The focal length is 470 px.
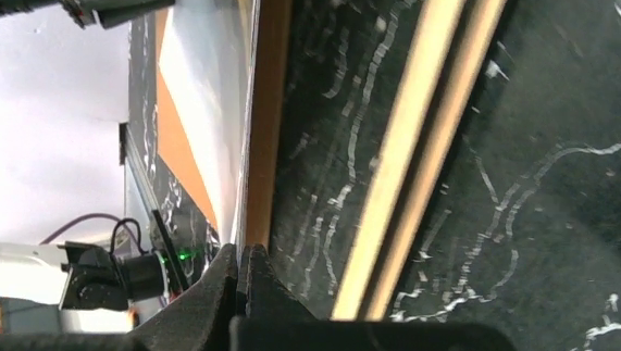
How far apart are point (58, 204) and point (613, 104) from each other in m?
0.908

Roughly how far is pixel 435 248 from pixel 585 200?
69 mm

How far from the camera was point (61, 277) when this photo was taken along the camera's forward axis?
544mm

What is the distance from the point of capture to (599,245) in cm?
15.2

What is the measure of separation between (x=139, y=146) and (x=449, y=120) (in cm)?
62.1

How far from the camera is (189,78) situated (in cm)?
45.2

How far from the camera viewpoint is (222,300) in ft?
0.307

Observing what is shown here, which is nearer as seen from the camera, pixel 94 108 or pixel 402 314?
pixel 402 314

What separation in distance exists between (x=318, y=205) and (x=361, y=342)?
25.6 centimetres

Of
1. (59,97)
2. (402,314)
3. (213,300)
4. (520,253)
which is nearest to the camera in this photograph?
(213,300)

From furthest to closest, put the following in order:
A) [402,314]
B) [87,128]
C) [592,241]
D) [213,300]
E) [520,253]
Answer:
[87,128] > [402,314] > [520,253] > [592,241] > [213,300]

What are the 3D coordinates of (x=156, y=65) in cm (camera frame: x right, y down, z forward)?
(-19.1, -13.5, 57.3)

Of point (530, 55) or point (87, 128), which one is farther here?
point (87, 128)

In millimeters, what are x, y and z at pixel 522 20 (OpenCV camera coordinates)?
(70, -51, 166)

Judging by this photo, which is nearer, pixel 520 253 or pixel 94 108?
pixel 520 253

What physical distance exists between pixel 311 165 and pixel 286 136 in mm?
34

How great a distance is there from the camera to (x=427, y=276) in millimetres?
217

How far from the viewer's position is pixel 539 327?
0.173 meters

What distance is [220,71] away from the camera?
0.382m

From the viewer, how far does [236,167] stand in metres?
0.380

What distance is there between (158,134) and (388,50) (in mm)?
431

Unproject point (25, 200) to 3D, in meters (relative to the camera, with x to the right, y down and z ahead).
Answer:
(-0.518, 0.045, 0.808)

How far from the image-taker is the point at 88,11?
0.409m
